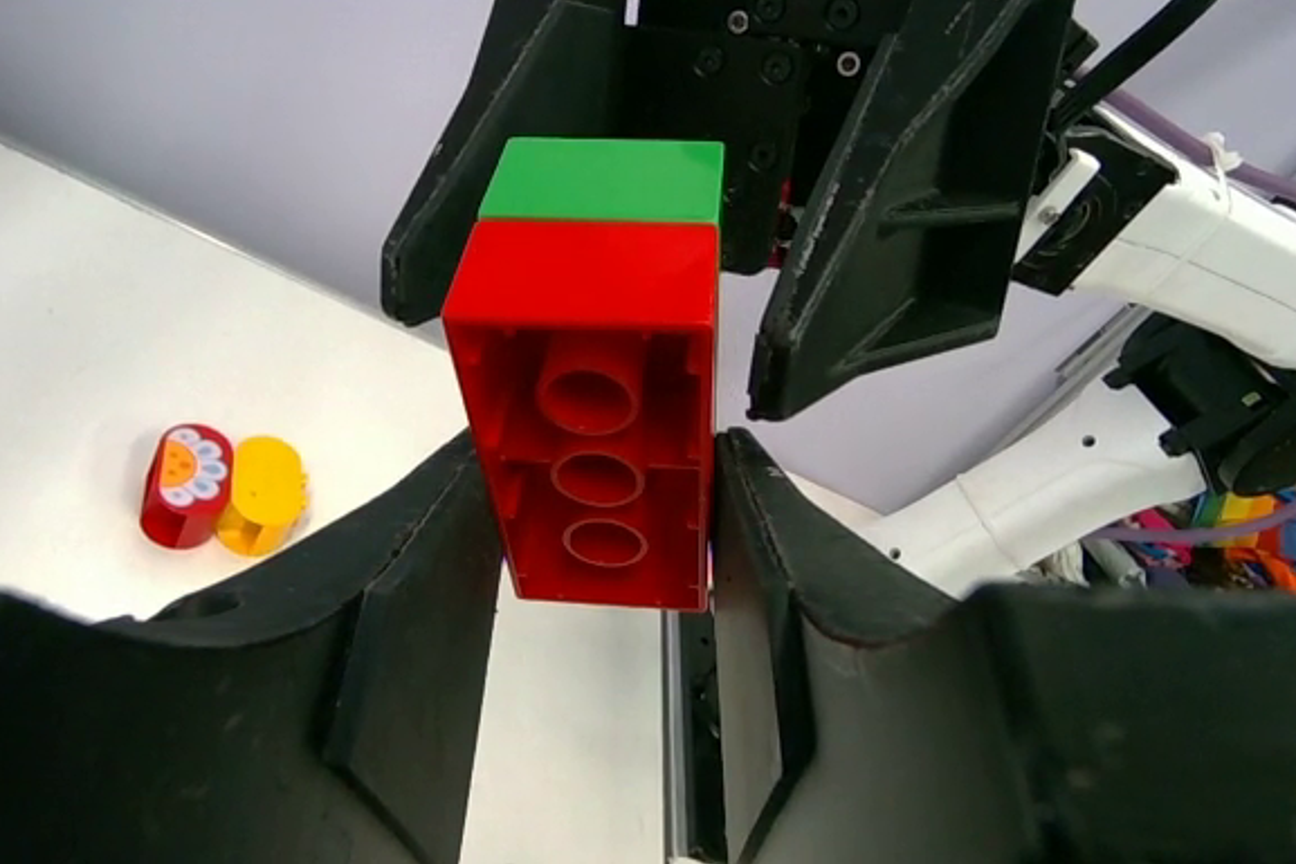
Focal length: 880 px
<question>The red lego at column 580, row 324 — how wide is it in reality?
A: 1.7 cm B: 0.9 cm C: 3.0 cm</question>
<answer>C</answer>
<question>I'd like the distance from the camera to the red lego at column 580, row 324.
A: 4.8 cm B: 1.2 cm C: 2.3 cm D: 9.7 cm</question>
<answer>D</answer>
